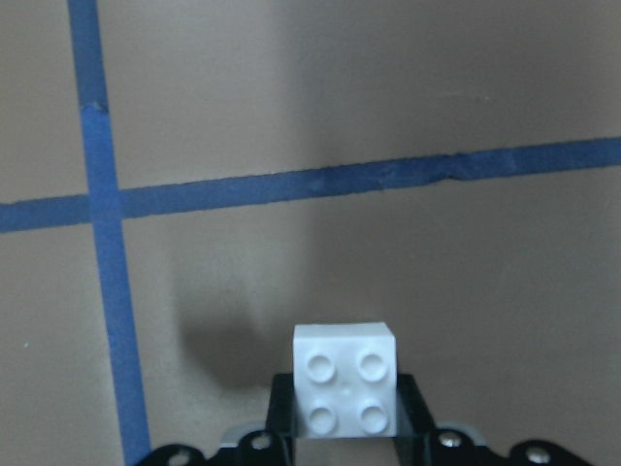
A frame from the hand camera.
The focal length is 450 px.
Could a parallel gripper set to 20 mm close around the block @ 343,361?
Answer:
Nope.
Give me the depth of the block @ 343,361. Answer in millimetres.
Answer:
146 mm.
